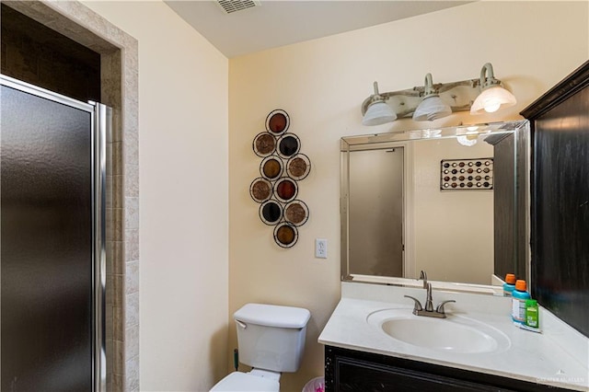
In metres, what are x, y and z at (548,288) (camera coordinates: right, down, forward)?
(1.09, 0.40, 1.21)

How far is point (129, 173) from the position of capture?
1252 mm

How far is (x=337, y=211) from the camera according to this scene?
174 cm

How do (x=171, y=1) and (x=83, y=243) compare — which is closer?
(x=83, y=243)

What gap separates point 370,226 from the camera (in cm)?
168

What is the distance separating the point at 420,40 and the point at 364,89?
15.1 inches

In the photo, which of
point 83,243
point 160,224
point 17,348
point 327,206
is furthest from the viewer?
point 327,206

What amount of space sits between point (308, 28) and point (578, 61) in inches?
52.7

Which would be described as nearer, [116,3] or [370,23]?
[116,3]

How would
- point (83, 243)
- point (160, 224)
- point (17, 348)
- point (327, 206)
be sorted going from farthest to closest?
1. point (327, 206)
2. point (160, 224)
3. point (83, 243)
4. point (17, 348)

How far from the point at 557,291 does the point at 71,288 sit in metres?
1.94

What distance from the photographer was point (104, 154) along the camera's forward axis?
122cm

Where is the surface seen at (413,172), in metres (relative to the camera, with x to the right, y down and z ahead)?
(0.67, -0.13, 1.59)

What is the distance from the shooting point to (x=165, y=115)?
4.84 ft

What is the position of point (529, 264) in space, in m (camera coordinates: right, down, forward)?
(1.12, 0.33, 1.35)

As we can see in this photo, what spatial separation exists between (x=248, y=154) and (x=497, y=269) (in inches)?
62.7

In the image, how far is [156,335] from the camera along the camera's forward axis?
141 cm

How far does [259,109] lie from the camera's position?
6.35 feet

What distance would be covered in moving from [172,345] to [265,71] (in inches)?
68.9

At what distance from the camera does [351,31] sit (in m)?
1.70

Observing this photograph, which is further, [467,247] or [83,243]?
[467,247]

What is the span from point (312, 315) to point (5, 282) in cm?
143

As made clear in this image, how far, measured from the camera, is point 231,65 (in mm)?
2025
